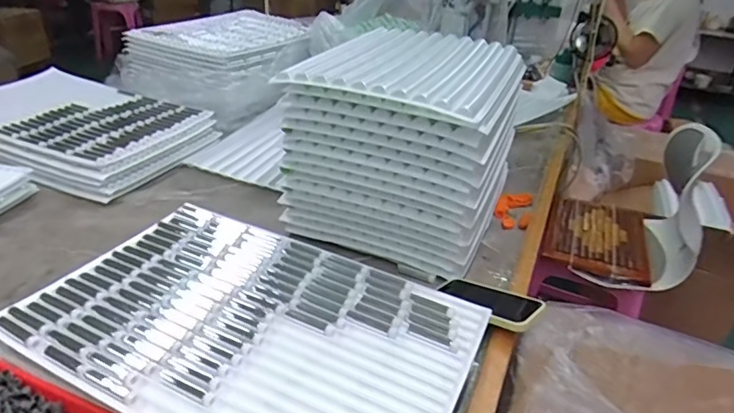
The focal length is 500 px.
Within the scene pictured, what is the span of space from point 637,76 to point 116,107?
2.248 meters

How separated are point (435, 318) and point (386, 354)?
86mm

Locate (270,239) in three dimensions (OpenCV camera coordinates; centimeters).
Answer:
(-14.0, 4.8, 73.4)

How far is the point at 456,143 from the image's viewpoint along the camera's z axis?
66.5cm

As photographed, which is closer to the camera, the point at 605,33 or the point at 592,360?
the point at 592,360

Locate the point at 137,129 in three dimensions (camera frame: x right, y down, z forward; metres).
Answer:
(-0.477, -0.159, 1.047)

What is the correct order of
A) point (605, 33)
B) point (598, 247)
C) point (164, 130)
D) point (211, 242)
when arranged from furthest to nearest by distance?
point (605, 33) > point (598, 247) > point (164, 130) > point (211, 242)

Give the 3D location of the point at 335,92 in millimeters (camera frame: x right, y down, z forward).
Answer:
(-44, -160, 704)

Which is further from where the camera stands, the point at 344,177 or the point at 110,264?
the point at 344,177

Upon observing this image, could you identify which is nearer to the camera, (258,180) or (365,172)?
(365,172)

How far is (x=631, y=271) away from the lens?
119.4 cm

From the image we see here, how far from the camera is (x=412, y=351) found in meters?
0.572

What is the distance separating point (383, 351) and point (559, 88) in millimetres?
1421

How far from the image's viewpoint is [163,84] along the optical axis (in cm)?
123.2

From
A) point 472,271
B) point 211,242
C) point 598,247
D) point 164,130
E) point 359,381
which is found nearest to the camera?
point 359,381

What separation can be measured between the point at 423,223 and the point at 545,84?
1.212 m

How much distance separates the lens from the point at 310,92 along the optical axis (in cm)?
72.0

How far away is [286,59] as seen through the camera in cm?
132.2

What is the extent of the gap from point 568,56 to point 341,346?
4.712 feet

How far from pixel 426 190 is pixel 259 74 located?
0.687m

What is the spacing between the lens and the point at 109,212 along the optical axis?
35.31 inches

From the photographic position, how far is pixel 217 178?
1.012 metres

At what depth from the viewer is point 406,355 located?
0.568m
